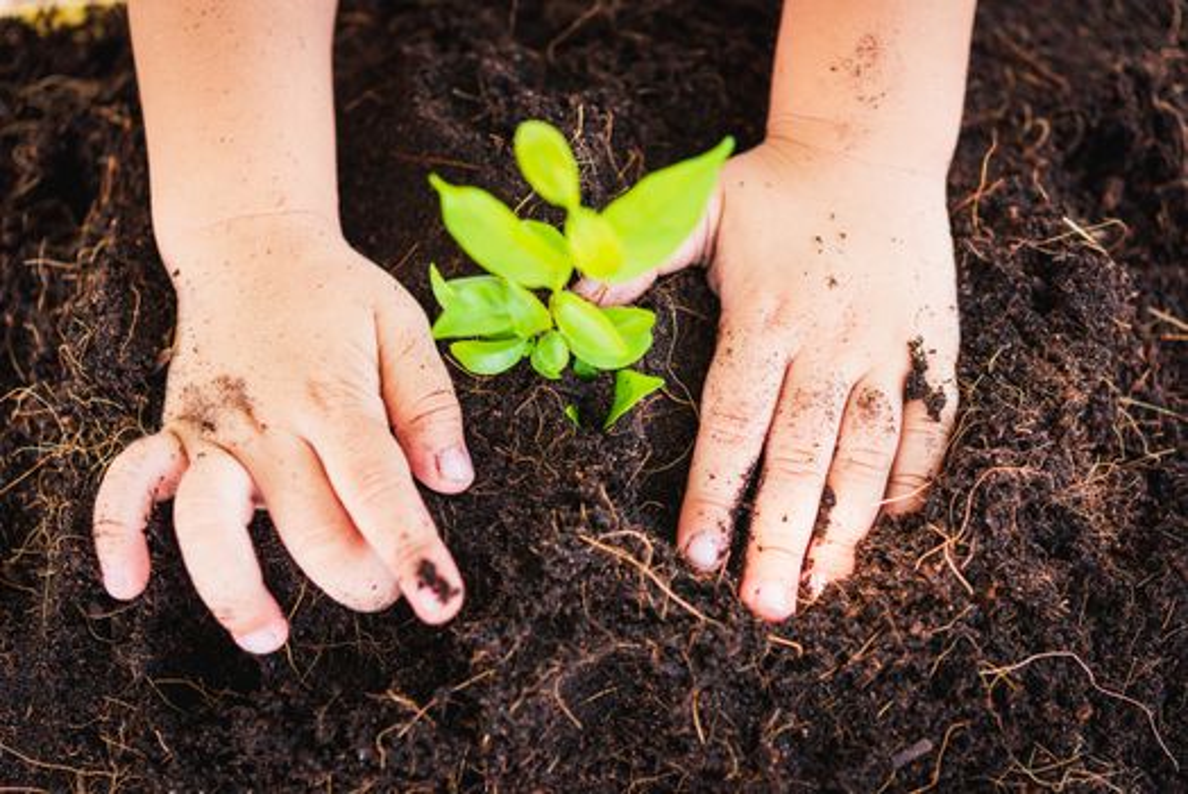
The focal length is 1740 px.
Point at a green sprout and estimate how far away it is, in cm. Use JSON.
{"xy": [554, 262], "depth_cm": 40.1}
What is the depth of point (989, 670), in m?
0.434
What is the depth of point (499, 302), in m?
0.419
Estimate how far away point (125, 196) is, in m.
0.509
